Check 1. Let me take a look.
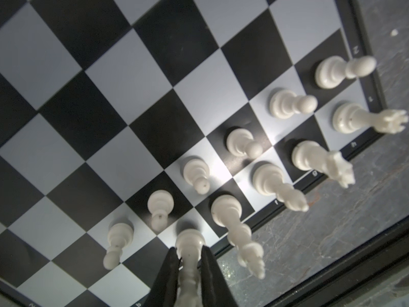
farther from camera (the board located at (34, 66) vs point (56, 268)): point (56, 268)
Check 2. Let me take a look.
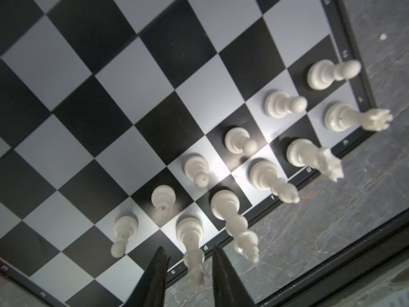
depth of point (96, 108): 9.5 cm
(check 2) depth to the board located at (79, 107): 9.3 cm
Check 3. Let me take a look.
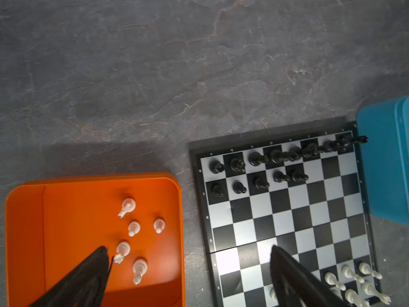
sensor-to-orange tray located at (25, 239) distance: 18.1 cm
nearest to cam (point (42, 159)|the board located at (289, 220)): point (42, 159)
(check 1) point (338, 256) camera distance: 17.9 cm
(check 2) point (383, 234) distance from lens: 18.7 cm
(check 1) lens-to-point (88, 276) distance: 11.1 cm
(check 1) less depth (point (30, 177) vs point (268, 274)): point (30, 177)
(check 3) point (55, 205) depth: 21.4 cm
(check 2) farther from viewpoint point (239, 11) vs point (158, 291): point (239, 11)
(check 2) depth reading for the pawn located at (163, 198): 10.5 cm
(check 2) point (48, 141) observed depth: 9.3 cm
